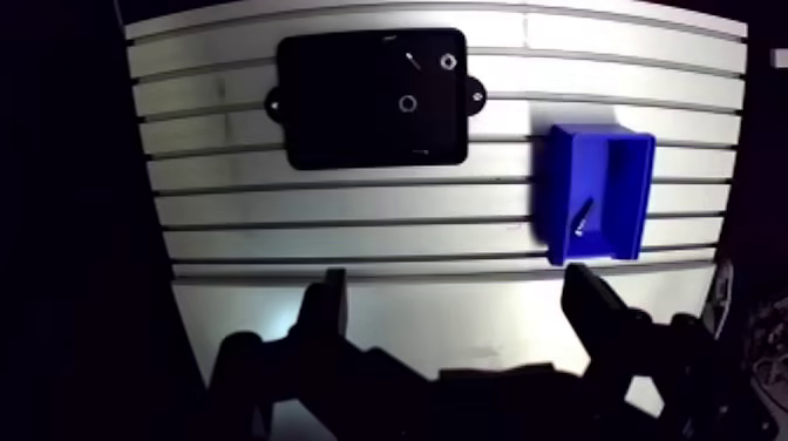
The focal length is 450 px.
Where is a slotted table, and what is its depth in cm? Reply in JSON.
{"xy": [352, 205], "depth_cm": 53.2}
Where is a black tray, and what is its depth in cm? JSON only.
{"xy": [340, 104], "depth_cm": 48.0}
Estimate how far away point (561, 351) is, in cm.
59.7
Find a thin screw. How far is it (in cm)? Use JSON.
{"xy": [413, 55], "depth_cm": 45.4}
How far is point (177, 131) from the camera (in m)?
0.503
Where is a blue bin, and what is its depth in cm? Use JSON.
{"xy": [610, 176], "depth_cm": 49.5}
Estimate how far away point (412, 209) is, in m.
0.531
